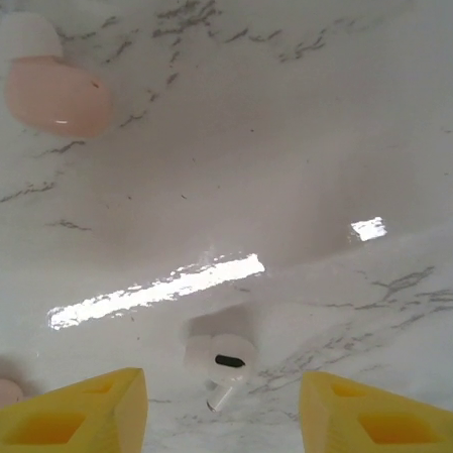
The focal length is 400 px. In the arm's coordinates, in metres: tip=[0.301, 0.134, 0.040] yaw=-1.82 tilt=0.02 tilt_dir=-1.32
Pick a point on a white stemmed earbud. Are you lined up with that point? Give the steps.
White stemmed earbud: at (222, 360)
Spot straight below the gripper: (225, 307)
Error right in the picture ≈ -0.002 m
Error up in the picture ≈ -0.014 m
Picture right, in the arm's axes = (cos(yaw), sin(yaw)) = (cos(-1.82), sin(-1.82)) = (-0.247, -0.969)
Picture up, in the arm's axes = (-sin(yaw), cos(yaw)) = (0.969, -0.247)
Move = error right × picture right + error up × picture up = -0.002 × (-0.247, -0.969) + (-0.014) × (0.969, -0.247) = (-0.013, 0.005) m
New position = tip + move = (0.301, 0.134) + (-0.013, 0.005) = (0.288, 0.139) m
Length of the move = √((-0.013)² + 0.005²) = 0.014 m
Lined up (within 0.02 m)? 0.014 < 0.02, so yes
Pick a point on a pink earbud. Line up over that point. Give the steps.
Pink earbud: at (55, 93)
Spot straight below the gripper: (225, 307)
Error right in the picture ≈ -0.034 m
Error up in the picture ≈ 0.065 m
Picture right, in the arm's axes = (cos(yaw), sin(yaw)) = (cos(-1.82), sin(-1.82)) = (-0.247, -0.969)
Picture up, in the arm's axes = (-sin(yaw), cos(yaw)) = (0.969, -0.247)
Move = error right × picture right + error up × picture up = -0.034 × (-0.247, -0.969) + 0.065 × (0.969, -0.247) = (0.071, 0.017) m
New position = tip + move = (0.301, 0.134) + (0.071, 0.017) = (0.372, 0.151) m
Length of the move = √(0.071² + 0.017²) = 0.073 m
Lined up already (within 0.02 m)? 0.073 ≥ 0.02, so no
